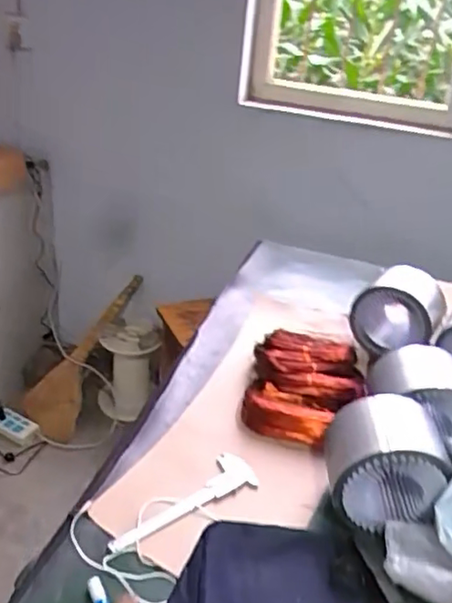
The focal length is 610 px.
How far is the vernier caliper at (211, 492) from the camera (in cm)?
82.2
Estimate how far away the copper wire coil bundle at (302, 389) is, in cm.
101.1
